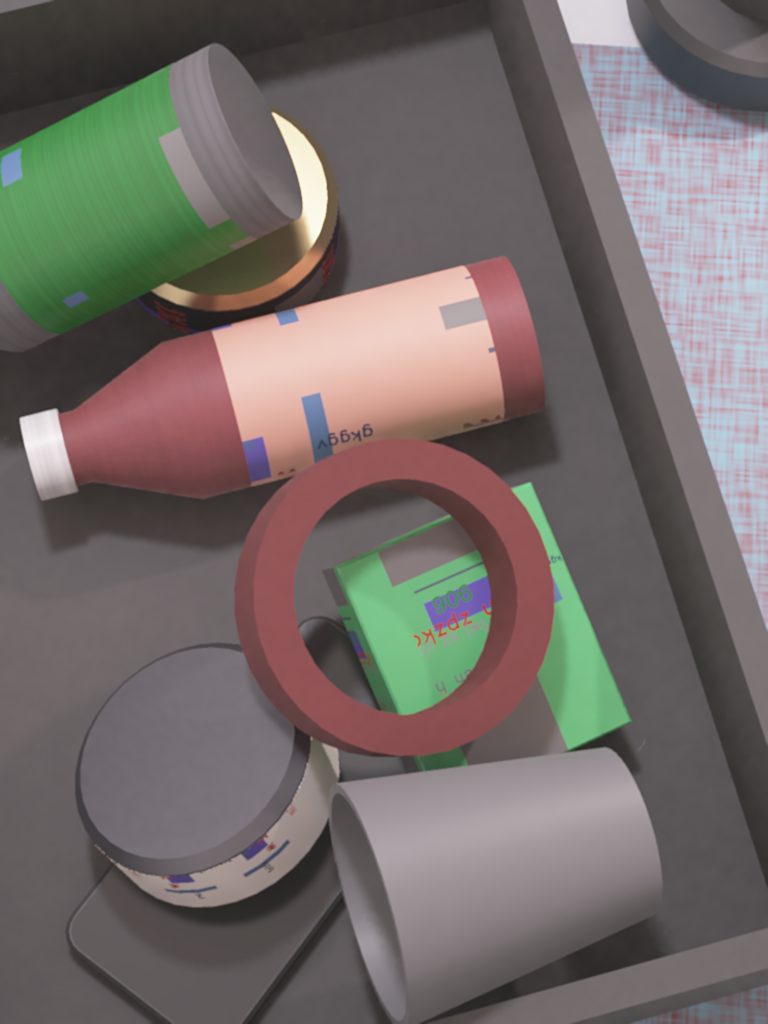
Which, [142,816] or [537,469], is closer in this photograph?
[142,816]

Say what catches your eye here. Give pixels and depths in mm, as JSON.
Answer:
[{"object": "cup", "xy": [489, 872], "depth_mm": 712}, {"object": "can", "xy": [201, 780], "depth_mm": 772}]

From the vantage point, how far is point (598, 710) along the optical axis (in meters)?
0.804

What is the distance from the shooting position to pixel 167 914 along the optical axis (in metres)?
0.804

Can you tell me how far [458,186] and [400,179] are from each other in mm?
22

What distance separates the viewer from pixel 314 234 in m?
0.851

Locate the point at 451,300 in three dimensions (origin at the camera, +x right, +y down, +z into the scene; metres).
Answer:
(0.023, -0.073, 0.821)

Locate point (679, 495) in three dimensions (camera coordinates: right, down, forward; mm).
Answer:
(99, -6, 792)

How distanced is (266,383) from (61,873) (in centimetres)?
18.3

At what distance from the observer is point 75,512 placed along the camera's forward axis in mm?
856

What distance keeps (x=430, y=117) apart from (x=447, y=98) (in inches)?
0.41

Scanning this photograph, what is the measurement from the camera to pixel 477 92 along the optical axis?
0.907 metres

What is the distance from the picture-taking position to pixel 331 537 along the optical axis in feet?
2.800

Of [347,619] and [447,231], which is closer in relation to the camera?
[347,619]

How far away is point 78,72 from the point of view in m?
0.890

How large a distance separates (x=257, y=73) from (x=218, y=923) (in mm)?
325

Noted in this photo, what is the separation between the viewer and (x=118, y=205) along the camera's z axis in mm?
783

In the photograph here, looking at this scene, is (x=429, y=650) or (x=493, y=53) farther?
(x=493, y=53)
